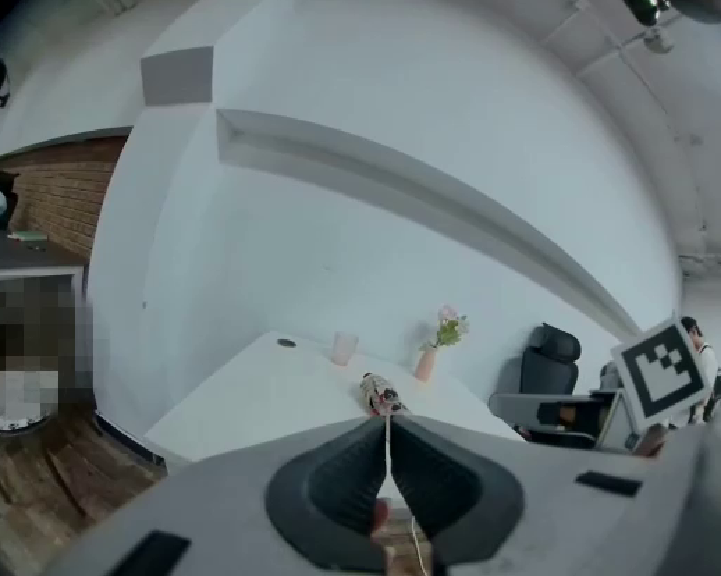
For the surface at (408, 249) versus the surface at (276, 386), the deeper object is the surface at (408, 249).
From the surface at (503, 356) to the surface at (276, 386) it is 102 cm.
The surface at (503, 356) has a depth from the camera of 87 cm.
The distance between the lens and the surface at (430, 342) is 74 cm.
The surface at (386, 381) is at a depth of 45 cm.
